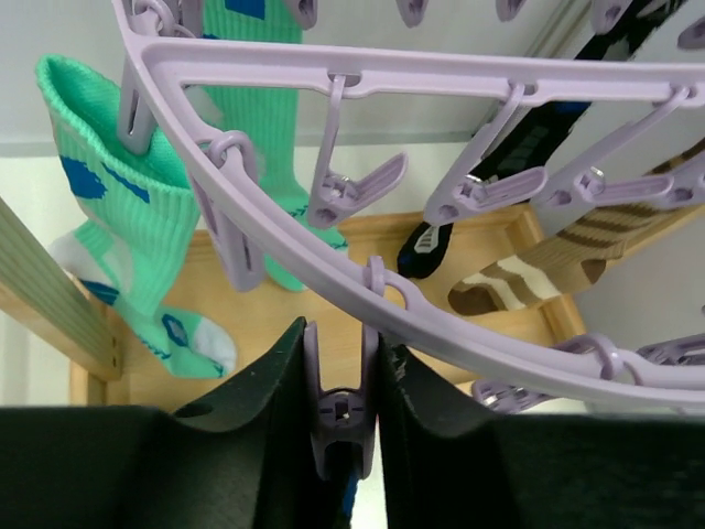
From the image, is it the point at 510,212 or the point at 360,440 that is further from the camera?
the point at 510,212

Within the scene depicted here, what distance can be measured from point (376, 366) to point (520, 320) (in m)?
0.50

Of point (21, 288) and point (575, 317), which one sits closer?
point (21, 288)

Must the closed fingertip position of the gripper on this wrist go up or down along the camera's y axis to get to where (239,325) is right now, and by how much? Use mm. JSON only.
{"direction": "down", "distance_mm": 45}

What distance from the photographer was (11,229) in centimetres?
23.2

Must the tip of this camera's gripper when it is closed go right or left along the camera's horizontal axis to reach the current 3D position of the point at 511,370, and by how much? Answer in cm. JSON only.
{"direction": "right", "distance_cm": 4.5}

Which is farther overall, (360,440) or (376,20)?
(376,20)

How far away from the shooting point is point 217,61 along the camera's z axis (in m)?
0.13

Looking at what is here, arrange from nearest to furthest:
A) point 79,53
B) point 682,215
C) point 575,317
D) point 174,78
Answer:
point 174,78 → point 682,215 → point 79,53 → point 575,317

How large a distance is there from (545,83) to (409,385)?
122mm

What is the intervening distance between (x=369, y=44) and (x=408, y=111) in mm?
142

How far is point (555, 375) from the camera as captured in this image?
0.11m

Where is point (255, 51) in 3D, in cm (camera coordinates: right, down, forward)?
(-3.0, -6.7, 13.3)

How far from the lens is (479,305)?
49.5 centimetres

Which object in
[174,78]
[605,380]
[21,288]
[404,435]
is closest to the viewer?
[404,435]

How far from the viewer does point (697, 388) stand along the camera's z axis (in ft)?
0.37

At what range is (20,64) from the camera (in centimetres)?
45.5

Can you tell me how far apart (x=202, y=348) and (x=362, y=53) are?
39.0cm

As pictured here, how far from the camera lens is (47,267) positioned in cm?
27.9

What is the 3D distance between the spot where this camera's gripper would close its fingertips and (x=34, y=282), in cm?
21.7

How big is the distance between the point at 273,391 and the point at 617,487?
0.06m

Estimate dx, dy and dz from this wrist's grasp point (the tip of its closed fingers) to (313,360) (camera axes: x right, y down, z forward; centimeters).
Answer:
(-0.8, 0.7, -2.2)

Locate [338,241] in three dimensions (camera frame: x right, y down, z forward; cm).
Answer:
(-1.6, -3.1, 50.5)

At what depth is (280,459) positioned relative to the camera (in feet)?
0.27

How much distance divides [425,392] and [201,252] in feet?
1.49

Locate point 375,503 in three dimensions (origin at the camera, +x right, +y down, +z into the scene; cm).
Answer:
(2.4, 24.4, 44.5)

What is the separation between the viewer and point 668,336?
48.0 centimetres
